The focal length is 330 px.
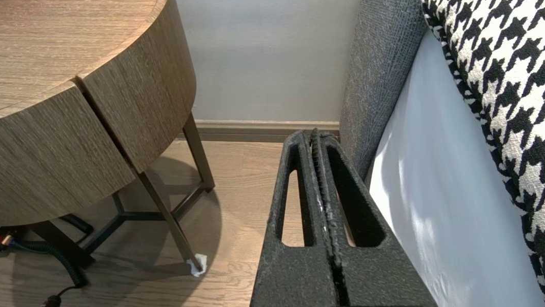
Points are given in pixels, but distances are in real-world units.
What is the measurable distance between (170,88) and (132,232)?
54.8cm

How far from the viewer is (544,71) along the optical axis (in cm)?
15.4

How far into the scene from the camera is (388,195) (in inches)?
15.25

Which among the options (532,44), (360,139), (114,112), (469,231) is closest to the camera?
(532,44)

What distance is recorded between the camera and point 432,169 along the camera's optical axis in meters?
0.27

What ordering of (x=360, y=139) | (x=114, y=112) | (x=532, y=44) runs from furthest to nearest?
1. (x=360, y=139)
2. (x=114, y=112)
3. (x=532, y=44)

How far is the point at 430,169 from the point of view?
27.7 centimetres

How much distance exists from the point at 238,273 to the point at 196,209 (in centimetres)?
19.6

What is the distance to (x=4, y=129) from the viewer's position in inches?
10.53

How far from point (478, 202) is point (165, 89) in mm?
314

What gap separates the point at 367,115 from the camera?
488 mm

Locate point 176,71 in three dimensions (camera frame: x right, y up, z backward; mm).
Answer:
(-113, 96, -382)

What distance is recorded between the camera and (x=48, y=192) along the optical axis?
12.93 inches

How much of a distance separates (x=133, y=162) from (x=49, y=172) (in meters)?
0.09

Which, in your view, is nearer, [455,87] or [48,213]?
[455,87]

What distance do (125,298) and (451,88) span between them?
29.00 inches

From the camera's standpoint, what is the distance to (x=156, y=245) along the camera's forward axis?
0.78 metres

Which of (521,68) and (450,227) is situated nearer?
(521,68)

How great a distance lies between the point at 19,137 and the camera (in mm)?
277

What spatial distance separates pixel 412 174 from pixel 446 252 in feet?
0.25

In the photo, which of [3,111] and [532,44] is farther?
[3,111]

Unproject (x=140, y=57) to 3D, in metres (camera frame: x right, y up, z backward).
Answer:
(-0.129, 0.094, -0.315)

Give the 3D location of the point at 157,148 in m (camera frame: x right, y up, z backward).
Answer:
(-0.142, 0.007, -0.403)
